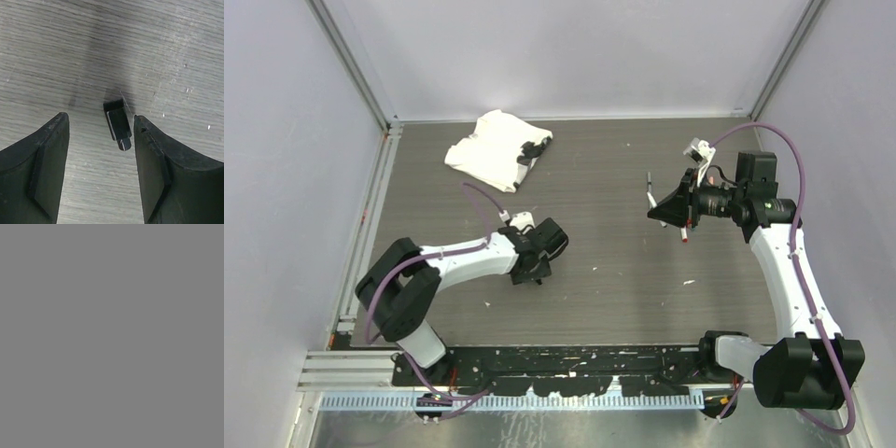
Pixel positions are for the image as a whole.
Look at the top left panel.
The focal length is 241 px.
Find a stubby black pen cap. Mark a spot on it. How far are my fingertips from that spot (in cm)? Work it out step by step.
Where the fingertips would meet: at (100, 121), depth ≈ 14.9 cm
Stubby black pen cap: at (117, 124), depth ≈ 15.3 cm
Ahead = object depth − fingertip depth = 15.3 − 14.9 = 0.4 cm
Right of the fingertips ≈ 1.0 cm
Down from the fingertips ≈ 0.3 cm
Total distance = √(ahead² + right² + down²) = √(0.4² + 1.0² + 0.3²) = 1.1 cm
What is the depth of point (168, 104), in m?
0.157
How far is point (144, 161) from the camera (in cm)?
11.2
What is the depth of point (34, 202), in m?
0.079
